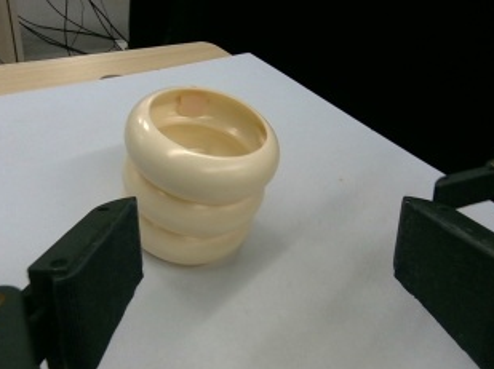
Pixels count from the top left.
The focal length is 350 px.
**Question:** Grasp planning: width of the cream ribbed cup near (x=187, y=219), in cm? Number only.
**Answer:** 9.9

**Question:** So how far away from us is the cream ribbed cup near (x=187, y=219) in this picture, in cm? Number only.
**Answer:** 22.0

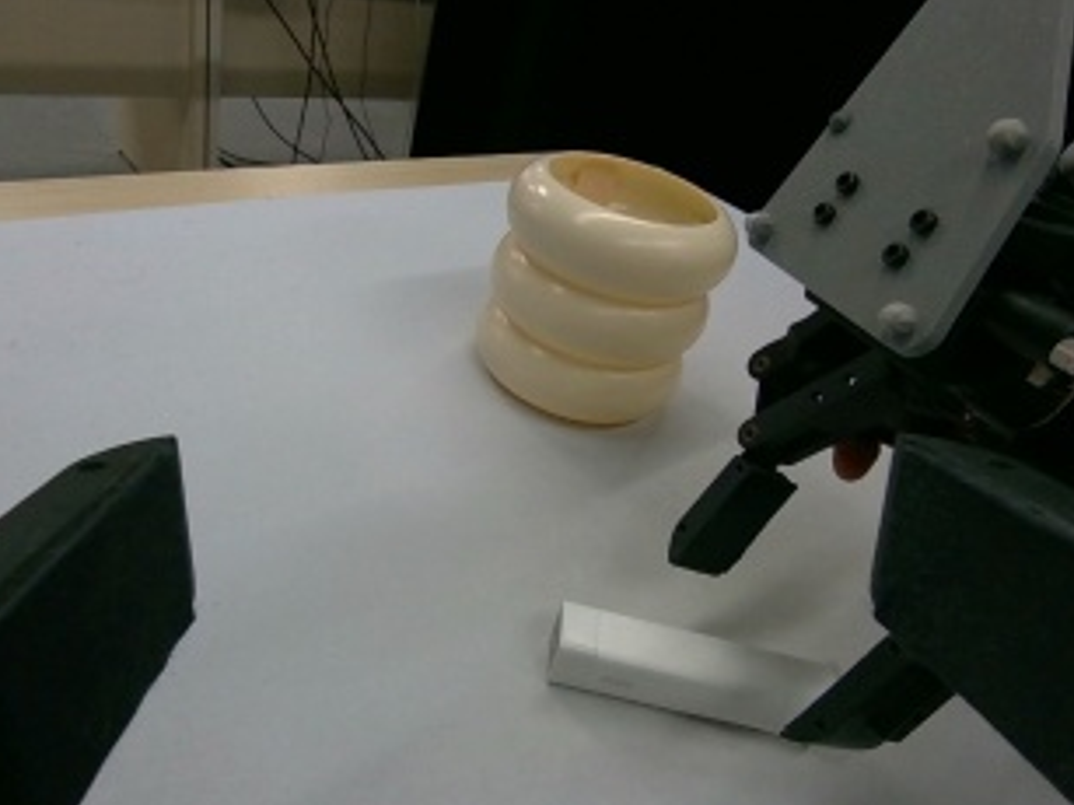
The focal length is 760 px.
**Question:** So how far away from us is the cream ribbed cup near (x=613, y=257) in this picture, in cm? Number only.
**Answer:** 30.1

